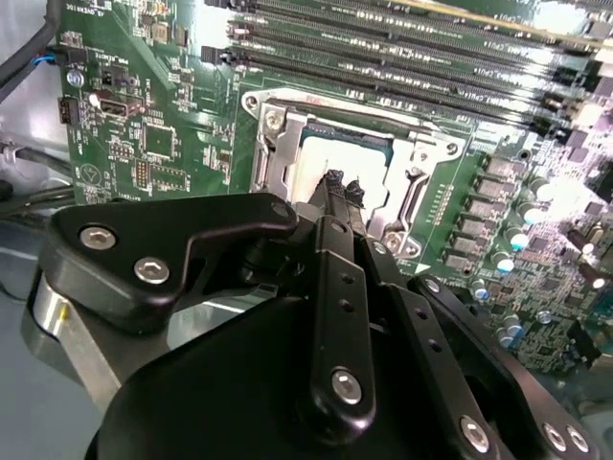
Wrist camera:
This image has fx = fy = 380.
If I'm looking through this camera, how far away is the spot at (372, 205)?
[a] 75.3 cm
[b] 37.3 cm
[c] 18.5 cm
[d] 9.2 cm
[c] 18.5 cm
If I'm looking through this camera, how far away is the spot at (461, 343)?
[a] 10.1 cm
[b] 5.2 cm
[a] 10.1 cm
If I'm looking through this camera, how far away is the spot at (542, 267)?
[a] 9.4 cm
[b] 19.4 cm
[b] 19.4 cm
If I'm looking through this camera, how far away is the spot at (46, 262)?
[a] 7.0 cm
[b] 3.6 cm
[a] 7.0 cm
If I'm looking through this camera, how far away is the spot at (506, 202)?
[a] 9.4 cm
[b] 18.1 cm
[b] 18.1 cm
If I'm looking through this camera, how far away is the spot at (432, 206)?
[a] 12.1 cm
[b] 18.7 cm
[b] 18.7 cm
